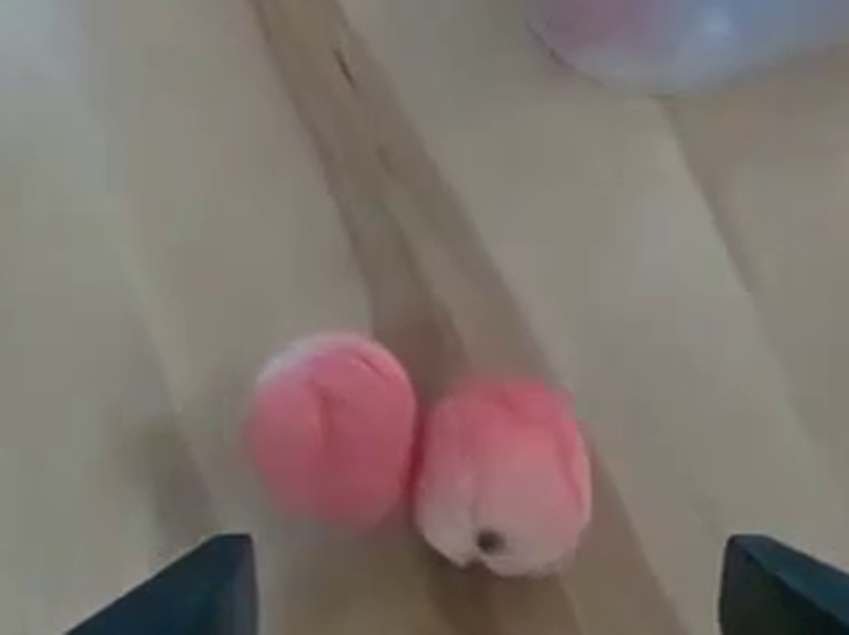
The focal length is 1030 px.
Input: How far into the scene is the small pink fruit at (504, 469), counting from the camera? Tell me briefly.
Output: The camera is separated from the small pink fruit at (504, 469) by 13.4 centimeters.
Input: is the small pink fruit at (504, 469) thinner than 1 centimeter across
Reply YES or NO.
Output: NO
